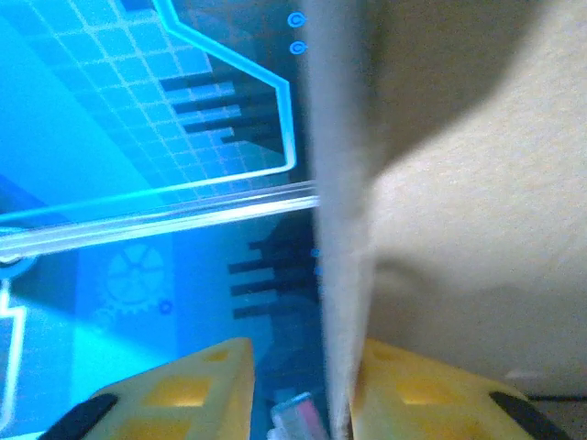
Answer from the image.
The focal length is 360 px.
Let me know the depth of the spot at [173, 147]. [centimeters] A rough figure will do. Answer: 55 cm
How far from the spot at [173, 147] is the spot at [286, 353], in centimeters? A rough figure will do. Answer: 39 cm
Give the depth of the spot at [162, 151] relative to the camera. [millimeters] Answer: 557 mm
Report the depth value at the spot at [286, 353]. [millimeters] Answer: 629 mm
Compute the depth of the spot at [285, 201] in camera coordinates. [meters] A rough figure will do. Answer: 0.71 m
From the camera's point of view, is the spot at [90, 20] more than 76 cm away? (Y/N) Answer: N
